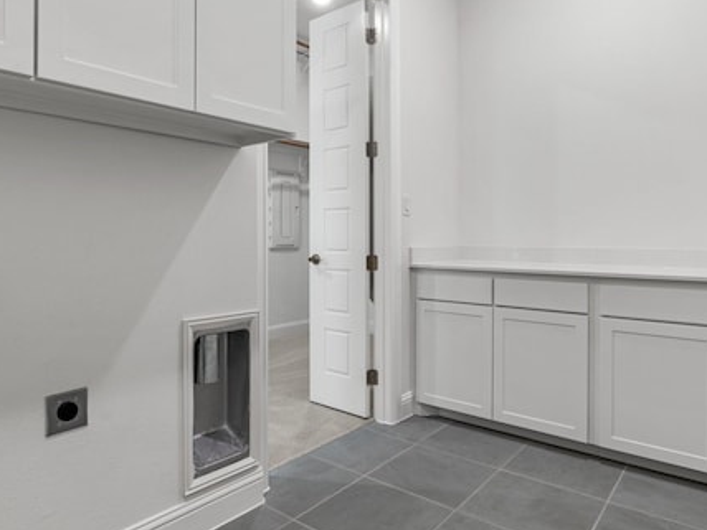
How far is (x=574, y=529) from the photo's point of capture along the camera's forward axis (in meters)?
1.80

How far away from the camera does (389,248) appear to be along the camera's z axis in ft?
8.99

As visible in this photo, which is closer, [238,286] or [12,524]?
[12,524]

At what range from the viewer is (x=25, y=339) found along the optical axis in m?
1.30

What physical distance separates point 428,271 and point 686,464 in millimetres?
1411

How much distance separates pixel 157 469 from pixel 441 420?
1.70 metres

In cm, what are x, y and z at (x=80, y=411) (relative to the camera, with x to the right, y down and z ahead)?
(-79, 42, 142)

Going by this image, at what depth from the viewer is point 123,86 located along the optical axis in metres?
1.18

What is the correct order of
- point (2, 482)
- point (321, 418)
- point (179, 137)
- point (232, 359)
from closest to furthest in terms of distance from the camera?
point (2, 482), point (179, 137), point (232, 359), point (321, 418)

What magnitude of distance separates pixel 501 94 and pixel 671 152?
3.31 ft

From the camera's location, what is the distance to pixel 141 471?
5.15 feet

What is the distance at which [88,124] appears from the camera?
1411mm

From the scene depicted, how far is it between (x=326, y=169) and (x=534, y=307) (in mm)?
1402

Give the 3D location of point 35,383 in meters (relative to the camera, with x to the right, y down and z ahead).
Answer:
(-0.85, 0.32, 1.32)

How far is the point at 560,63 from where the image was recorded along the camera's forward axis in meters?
2.96

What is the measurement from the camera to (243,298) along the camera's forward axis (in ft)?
6.16

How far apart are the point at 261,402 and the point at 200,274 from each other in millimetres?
578

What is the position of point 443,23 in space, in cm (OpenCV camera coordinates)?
(57, -153, 318)

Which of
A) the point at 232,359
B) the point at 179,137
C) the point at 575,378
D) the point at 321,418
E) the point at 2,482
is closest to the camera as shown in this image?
the point at 2,482

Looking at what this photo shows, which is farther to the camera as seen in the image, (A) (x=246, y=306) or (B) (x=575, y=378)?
(B) (x=575, y=378)

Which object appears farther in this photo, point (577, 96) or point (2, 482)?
point (577, 96)

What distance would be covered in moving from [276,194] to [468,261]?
2729mm

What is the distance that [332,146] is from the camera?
298cm
